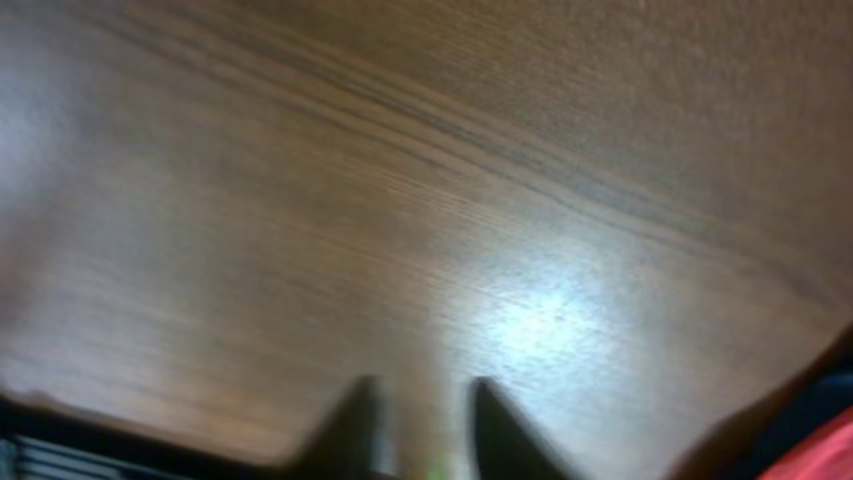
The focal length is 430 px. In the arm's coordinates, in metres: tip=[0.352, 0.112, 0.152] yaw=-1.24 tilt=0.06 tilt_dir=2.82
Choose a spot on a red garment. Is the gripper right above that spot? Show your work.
Red garment: pixel (819, 460)
Spot straight below the gripper: (434, 168)
Gap right in the image ~ 0.259 m
Gap up in the image ~ -0.185 m
Image right, in the arm's axes = (cos(yaw), sin(yaw)) = (cos(-1.24), sin(-1.24)) = (0.325, -0.946)
Image up, in the arm's axes = (-sin(yaw), cos(yaw)) = (0.946, 0.325)
Move = gap right * image right + gap up * image up = 0.259 * (0.325, -0.946) + (-0.185) * (0.946, 0.325) = (-0.091, -0.305) m
Target = tip + move = (0.352, 0.112) + (-0.091, -0.305) = (0.261, -0.193) m
Distance to move = sqrt((-0.091)**2 + (-0.305)**2) = 0.318 m
Lined up (within 0.02 m)? 0.318 >= 0.02, so no
